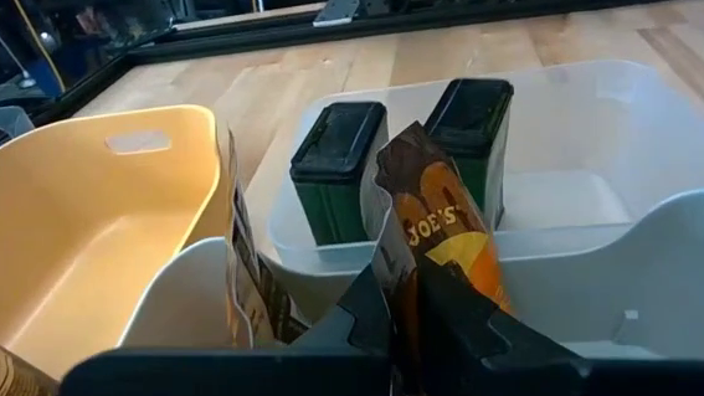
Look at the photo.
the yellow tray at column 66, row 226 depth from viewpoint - 274 millimetres
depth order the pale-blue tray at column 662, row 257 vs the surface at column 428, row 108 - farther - The surface at column 428, row 108
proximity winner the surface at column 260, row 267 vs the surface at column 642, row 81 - The surface at column 260, row 267
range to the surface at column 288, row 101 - 407 millimetres
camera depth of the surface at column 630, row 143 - 222 millimetres
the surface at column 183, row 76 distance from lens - 516 millimetres
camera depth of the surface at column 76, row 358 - 211 millimetres
